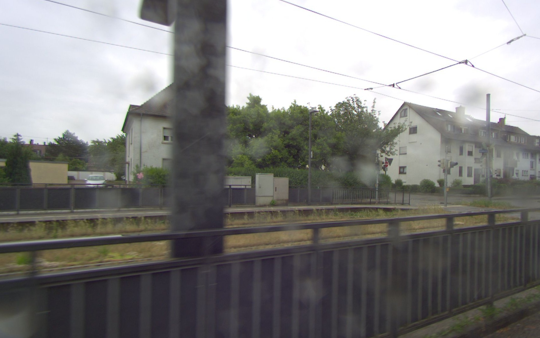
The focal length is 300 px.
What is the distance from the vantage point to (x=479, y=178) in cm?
3606

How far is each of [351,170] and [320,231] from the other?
17591 mm

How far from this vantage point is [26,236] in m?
7.21

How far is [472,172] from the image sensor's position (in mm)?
42057

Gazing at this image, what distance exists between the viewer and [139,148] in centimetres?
2848

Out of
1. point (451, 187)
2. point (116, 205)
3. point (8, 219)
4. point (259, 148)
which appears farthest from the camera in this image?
point (451, 187)

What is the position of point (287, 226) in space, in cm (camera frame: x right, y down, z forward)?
(51, 158, 868)

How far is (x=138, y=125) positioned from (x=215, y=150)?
29.5 meters

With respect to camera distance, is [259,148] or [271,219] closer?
[271,219]

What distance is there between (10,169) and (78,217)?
23817 mm

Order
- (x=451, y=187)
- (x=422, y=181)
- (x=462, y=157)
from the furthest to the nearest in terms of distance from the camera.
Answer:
1. (x=462, y=157)
2. (x=422, y=181)
3. (x=451, y=187)

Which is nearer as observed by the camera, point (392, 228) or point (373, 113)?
point (392, 228)

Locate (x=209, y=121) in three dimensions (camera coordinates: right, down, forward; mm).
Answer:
(-321, -244, 1636)

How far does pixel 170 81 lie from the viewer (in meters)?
1.52

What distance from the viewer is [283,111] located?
25.4 meters

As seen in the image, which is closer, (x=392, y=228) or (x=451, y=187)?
(x=392, y=228)

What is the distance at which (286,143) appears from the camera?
24.0 m

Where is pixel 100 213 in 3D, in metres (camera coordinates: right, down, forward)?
(-4.85, 1.23, 8.89)

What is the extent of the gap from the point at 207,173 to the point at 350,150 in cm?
2816

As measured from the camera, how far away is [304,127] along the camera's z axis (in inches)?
974

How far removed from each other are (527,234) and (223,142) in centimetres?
369

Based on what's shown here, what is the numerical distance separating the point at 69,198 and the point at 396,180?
38616 mm

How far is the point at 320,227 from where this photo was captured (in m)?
8.74
